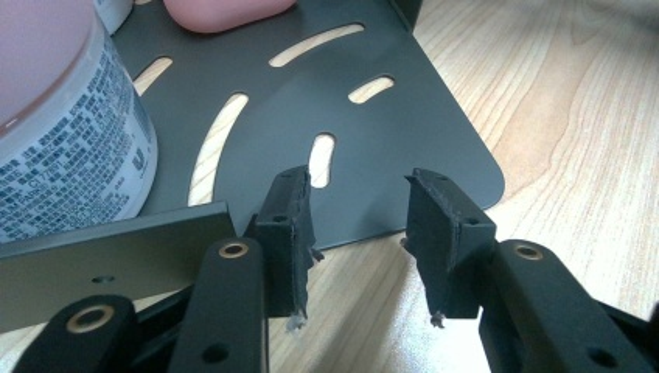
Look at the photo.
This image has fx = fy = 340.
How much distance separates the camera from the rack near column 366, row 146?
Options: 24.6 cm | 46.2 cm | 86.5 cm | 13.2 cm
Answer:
13.2 cm
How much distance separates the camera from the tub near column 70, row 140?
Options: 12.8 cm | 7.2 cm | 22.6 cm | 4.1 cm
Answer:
7.2 cm
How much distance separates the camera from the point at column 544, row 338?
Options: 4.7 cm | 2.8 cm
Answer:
4.7 cm
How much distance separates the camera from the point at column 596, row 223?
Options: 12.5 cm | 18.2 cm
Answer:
12.5 cm
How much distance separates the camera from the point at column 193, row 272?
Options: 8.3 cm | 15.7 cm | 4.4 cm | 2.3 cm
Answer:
8.3 cm
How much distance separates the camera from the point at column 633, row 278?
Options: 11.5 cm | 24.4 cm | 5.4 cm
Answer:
11.5 cm
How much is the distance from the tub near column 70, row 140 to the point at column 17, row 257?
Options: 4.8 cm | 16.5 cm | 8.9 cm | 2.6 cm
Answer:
2.6 cm
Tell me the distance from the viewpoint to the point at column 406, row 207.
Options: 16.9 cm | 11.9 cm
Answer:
11.9 cm
